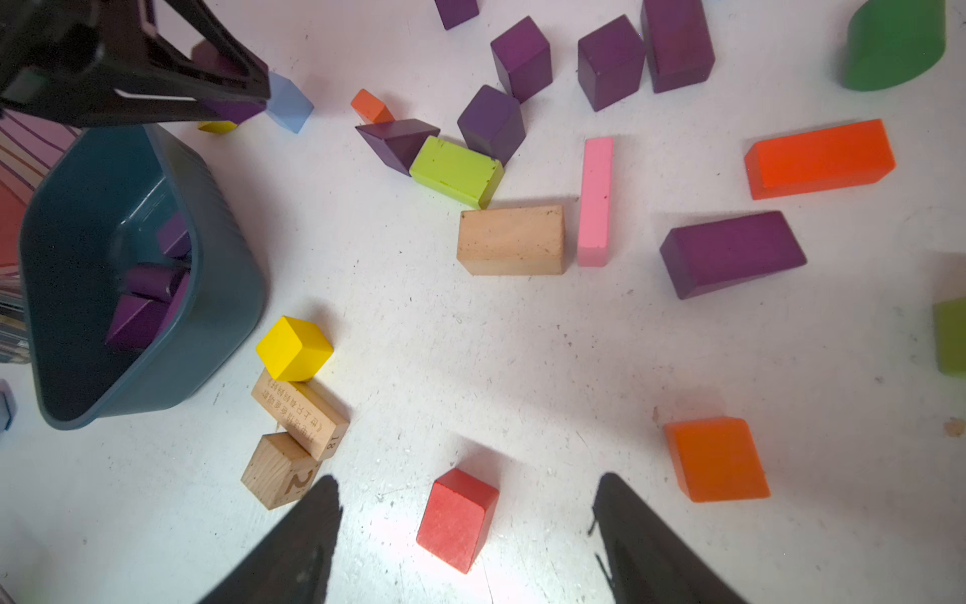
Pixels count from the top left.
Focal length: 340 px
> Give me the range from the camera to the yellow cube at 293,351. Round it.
22 centimetres.
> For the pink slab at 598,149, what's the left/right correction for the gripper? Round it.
7 centimetres right.
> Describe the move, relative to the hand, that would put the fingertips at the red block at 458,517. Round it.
1 centimetre left / 8 centimetres down / 4 centimetres forward.
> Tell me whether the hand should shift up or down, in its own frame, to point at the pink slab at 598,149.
In gripper coordinates, the vertical direction toward the pink slab at 598,149 is up.
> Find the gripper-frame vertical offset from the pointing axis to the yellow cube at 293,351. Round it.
For the arm to point straight at the yellow cube at 293,351, its up/down shift in the gripper frame is 4 centimetres down.
